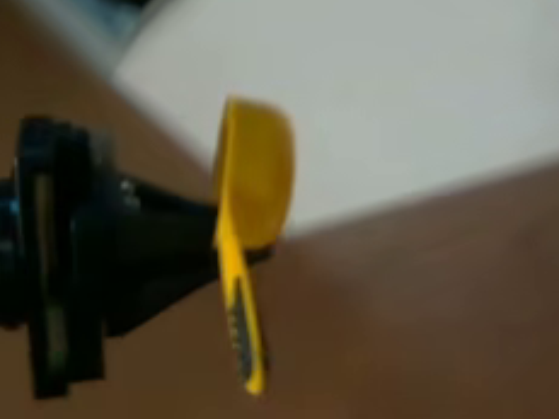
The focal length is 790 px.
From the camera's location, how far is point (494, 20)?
2.148 ft

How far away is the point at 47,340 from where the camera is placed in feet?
1.012

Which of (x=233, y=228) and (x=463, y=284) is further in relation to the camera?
(x=463, y=284)

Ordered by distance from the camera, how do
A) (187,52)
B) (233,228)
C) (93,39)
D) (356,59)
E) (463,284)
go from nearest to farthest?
(233,228) → (463,284) → (356,59) → (187,52) → (93,39)

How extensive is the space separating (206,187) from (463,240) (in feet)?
1.483

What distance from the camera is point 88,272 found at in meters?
0.304

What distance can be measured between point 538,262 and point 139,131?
2.020 feet

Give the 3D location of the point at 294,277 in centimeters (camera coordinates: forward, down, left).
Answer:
(106.8, 9.0, -2.2)

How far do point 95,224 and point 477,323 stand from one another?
1.481 feet

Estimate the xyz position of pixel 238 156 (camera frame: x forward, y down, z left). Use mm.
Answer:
(305, -21, 15)

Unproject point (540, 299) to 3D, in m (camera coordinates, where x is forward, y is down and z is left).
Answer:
(0.629, 0.072, -0.212)

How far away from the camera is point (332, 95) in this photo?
2.808 ft

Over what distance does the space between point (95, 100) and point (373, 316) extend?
1.633ft

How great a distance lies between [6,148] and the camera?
101.2 cm

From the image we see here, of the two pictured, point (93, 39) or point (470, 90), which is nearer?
point (470, 90)

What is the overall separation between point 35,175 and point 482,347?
458 mm

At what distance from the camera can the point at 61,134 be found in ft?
1.029

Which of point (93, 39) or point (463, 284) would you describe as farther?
point (93, 39)

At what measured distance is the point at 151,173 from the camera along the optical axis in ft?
3.586

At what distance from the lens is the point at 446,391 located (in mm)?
647

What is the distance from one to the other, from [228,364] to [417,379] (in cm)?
39.8

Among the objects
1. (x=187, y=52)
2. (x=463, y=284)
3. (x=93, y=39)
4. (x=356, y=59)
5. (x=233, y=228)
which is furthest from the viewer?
(x=93, y=39)

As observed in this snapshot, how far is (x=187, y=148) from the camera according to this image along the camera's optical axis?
1.119m
